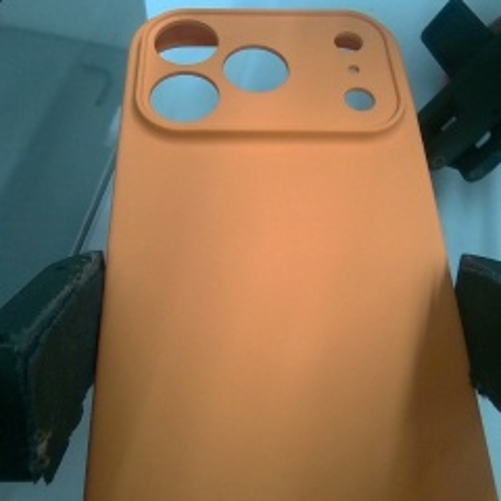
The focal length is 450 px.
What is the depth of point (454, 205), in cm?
20.1
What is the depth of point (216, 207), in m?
0.09
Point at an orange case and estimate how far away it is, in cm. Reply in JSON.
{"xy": [284, 391], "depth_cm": 8.0}
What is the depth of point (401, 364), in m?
0.08
